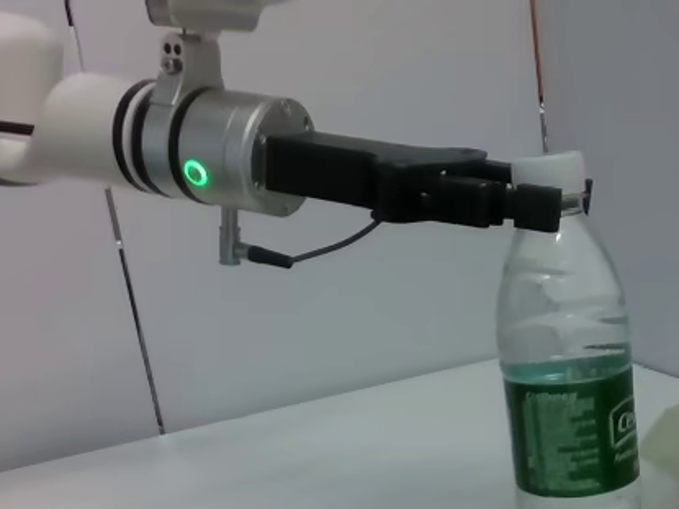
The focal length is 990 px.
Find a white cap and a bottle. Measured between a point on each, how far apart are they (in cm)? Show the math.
White cap: pixel (563, 171), depth ≈ 44.2 cm
Bottle: pixel (563, 339), depth ≈ 44.7 cm
Offset in the image plane ≈ 7.5 cm
Depth offset = 44.7 − 44.2 = 0.5 cm
Distance = √(offset in the image plane² + depth offset²) = √(7.5² + 0.5²) = 7.5 cm
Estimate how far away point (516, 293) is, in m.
0.46
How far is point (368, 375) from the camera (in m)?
0.94
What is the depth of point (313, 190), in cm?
47.1
